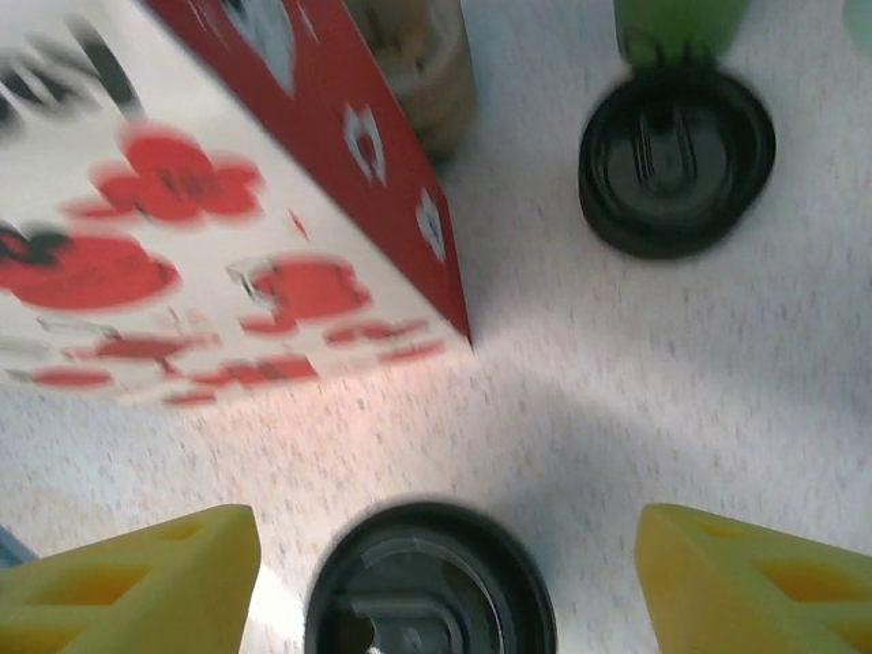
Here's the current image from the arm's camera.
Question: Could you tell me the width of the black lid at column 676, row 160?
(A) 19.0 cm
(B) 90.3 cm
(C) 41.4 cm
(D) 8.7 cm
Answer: D

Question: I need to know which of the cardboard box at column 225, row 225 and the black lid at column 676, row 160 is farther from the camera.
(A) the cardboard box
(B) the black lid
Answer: B

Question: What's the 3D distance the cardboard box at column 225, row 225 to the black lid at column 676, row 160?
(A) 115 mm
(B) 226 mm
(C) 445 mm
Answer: B

